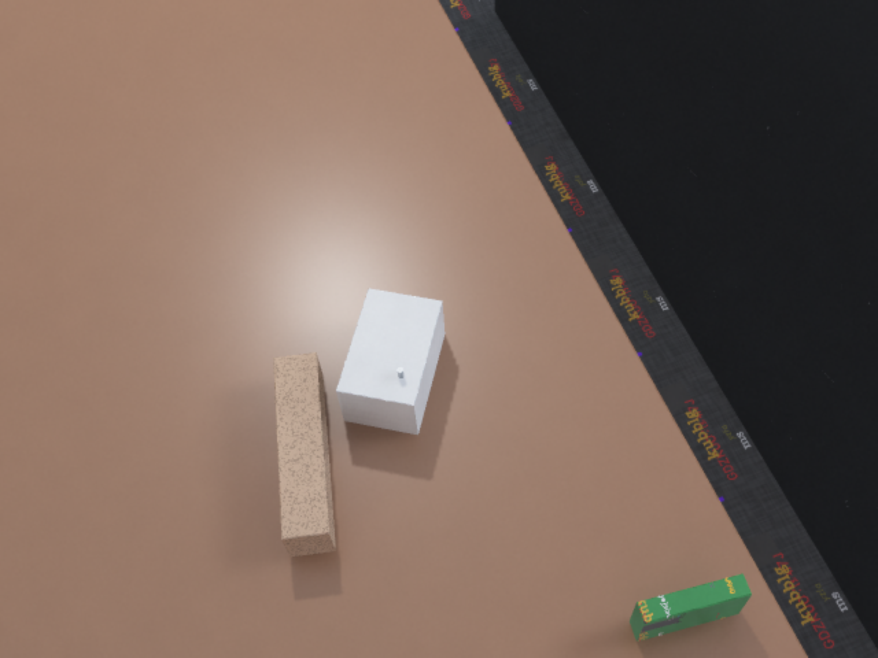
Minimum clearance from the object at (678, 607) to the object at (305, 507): 0.189 m
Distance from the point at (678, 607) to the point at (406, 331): 0.247 m
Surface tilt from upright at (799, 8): 0°
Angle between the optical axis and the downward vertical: 31°
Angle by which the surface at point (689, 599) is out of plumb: 90°
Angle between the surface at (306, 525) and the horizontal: 0°
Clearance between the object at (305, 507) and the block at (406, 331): 0.012 m
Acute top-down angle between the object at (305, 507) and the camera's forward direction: 3°
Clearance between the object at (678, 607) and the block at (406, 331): 0.183 m
